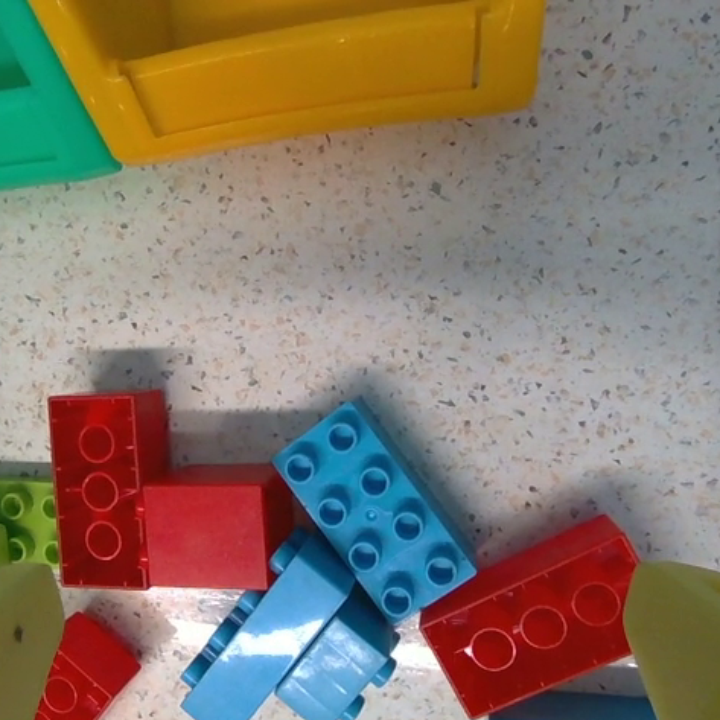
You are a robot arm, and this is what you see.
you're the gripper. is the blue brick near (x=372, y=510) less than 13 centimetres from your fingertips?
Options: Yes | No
Yes
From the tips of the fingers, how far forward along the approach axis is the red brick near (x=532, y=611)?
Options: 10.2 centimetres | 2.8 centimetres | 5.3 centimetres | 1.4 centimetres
5.3 centimetres
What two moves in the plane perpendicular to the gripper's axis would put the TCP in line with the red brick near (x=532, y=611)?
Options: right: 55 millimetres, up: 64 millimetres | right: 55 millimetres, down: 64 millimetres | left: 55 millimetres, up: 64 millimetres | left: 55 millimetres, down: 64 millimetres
right: 55 millimetres, down: 64 millimetres
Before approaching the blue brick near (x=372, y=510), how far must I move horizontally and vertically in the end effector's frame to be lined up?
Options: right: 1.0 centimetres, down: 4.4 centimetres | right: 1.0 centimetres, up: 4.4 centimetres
right: 1.0 centimetres, down: 4.4 centimetres
